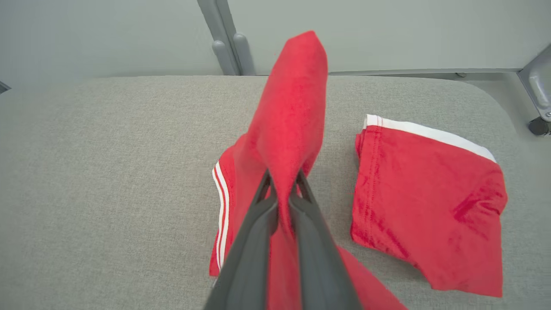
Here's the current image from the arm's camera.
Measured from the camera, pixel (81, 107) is 370 millimetres away.
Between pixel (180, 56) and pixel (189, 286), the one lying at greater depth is pixel (180, 56).
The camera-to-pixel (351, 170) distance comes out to 265 millimetres.
